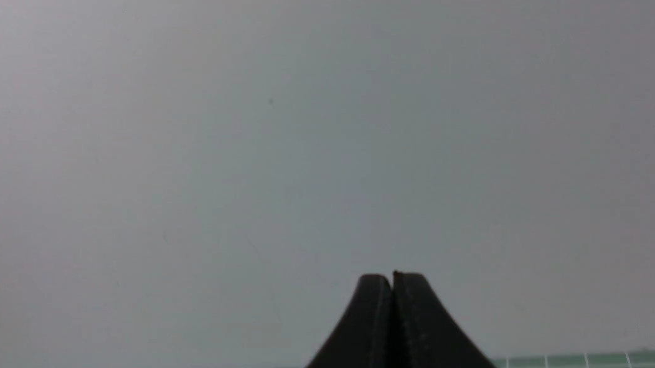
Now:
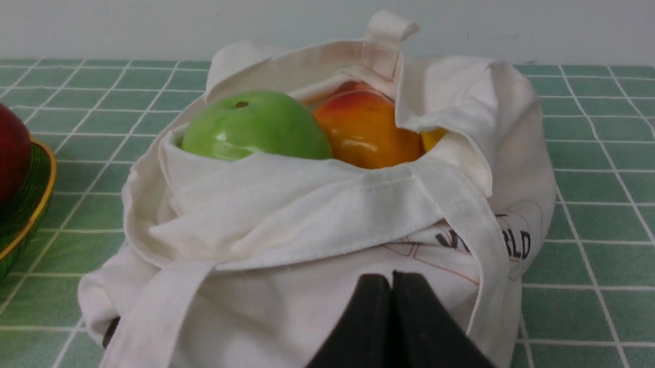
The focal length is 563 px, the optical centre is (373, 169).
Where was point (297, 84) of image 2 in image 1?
out of view
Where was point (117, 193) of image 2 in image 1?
out of view
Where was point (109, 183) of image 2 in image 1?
out of view
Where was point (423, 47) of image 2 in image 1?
[553, 344]
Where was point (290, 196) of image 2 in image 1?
out of view
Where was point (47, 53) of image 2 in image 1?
[281, 360]
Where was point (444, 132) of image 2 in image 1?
out of view
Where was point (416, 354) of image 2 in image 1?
on the gripper
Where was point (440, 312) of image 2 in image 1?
on the gripper
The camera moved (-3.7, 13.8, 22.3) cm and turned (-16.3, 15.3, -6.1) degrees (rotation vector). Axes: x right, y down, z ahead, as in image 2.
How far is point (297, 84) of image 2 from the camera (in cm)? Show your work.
In image 1: out of view, so can't triangulate
Depth: about 37.5 cm
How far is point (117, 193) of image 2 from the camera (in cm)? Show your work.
In image 1: out of view, so can't triangulate
Depth: about 40.0 cm
